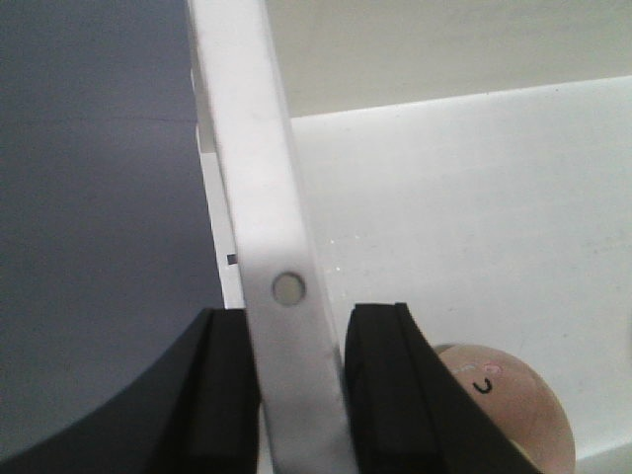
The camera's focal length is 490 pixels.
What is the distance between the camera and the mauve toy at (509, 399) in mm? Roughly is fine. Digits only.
258
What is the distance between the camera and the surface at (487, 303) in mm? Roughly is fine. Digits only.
330
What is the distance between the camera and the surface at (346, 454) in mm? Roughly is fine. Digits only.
84
